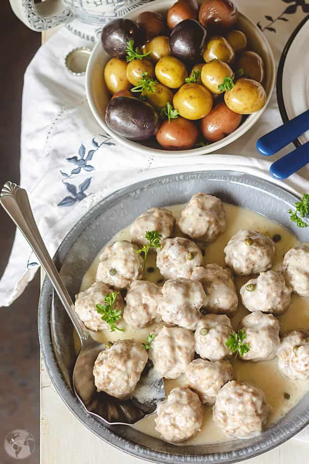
The camera's distance to the red potato at (177, 135) comes out to 69.0 centimeters.
From the viewpoint of this photo, the purple potato at (132, 118) is 67.8 centimeters away.
The distance between the lens and the meatball at (120, 368) is 62.5 centimeters.
distance from the red potato at (177, 135) to the parsley sprig at (110, 311) is roughly 16.8 centimeters
From the viewpoint of this photo, the parsley sprig at (110, 311) is 64.6 centimeters away.
The camera sees the yellow potato at (245, 96) at a depth of 67.1 centimeters.
The distance from the camera to the spot at (213, 336) is 62.5 centimeters.
In camera coordinates, the spot at (238, 65) has a depth of 70.2 centimeters.
